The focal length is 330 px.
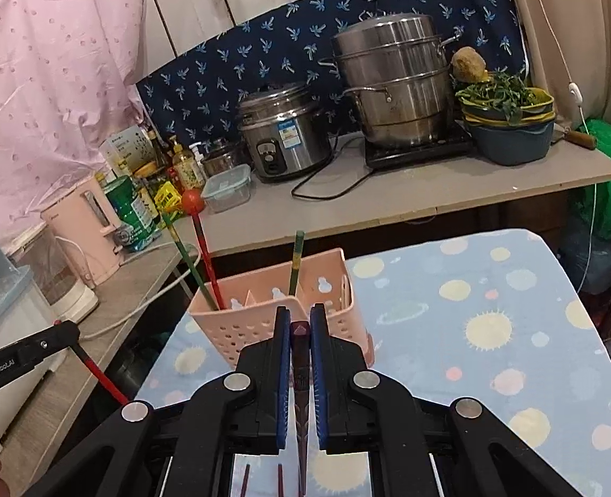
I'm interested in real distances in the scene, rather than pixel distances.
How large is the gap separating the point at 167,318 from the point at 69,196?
1.342 feet

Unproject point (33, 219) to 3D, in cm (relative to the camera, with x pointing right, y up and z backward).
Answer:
(-73.6, 7.1, -66.5)

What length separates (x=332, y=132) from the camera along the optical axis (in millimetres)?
1159

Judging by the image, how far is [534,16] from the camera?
619 mm

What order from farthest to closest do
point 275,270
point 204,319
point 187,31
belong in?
point 187,31 > point 275,270 > point 204,319

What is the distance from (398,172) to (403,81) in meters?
0.218

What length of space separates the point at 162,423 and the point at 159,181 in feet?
3.576

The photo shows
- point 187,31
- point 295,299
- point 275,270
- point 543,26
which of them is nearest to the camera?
point 295,299

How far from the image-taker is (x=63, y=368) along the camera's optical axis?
461 mm

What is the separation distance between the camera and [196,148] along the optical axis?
3.827 ft

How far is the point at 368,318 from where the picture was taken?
1.498ft

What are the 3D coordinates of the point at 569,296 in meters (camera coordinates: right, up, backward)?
(0.354, -0.069, -0.334)

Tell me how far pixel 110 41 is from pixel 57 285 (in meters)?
0.896

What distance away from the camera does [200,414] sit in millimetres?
66

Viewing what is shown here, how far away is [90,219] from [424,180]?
79.8 cm

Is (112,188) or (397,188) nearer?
(397,188)

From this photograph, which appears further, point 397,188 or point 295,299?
point 397,188

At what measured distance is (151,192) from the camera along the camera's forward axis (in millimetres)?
1024

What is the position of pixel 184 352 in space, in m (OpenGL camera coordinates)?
(-0.206, -0.181, -0.521)

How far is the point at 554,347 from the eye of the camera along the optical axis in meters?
0.291

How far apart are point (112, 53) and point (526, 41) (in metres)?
1.428

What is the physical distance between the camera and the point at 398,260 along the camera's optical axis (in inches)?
21.16

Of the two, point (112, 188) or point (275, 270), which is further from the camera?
point (112, 188)
